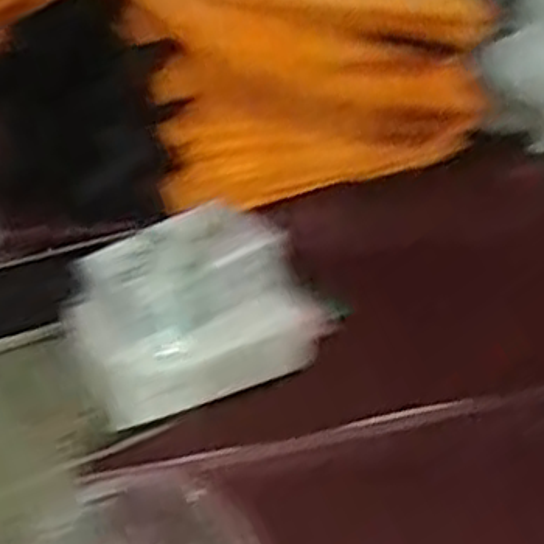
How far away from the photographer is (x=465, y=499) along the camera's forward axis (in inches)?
21.66

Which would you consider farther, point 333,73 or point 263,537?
point 333,73

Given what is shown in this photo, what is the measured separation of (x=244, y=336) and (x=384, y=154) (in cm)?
27.6

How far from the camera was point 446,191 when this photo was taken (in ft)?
2.793

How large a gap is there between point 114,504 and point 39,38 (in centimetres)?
58.2

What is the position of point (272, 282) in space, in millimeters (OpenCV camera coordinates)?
(1, 6, 634)

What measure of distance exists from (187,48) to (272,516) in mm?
333

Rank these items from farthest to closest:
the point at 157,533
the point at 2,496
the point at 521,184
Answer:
the point at 521,184 > the point at 2,496 > the point at 157,533

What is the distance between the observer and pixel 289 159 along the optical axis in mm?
780

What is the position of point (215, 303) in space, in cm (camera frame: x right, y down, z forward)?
(-3.6, 2.0, 61.9)

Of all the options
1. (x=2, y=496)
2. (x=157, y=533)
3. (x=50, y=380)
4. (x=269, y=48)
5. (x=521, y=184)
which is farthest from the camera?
(x=521, y=184)

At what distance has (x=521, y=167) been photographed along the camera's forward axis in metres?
0.869

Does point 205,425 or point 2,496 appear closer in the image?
point 2,496

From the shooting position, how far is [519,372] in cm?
76.5

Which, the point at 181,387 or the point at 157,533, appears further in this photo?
the point at 181,387

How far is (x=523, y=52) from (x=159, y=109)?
37.2 centimetres

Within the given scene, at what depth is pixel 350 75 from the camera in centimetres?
76.9

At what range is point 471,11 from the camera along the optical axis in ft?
2.565

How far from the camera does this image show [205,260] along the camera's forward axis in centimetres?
60.4

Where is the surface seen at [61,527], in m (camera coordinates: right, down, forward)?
(-0.108, 0.132, 0.506)

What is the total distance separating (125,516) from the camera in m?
0.506

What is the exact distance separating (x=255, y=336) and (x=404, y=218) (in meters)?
0.268

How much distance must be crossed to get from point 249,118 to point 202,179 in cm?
6.1
